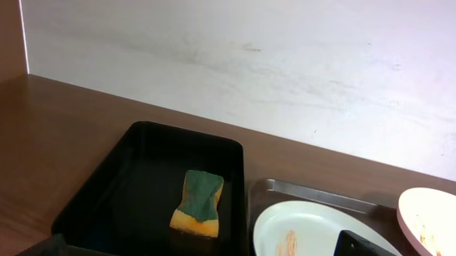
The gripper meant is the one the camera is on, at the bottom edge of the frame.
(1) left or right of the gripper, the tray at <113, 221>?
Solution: Left.
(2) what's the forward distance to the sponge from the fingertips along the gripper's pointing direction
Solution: Around 17.5 cm.
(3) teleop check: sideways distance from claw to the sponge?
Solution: 1.0 cm to the left.
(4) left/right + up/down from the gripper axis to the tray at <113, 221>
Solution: 10.5 cm to the left; 13.8 cm down.
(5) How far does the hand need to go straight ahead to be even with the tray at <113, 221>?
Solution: Around 17.5 cm.
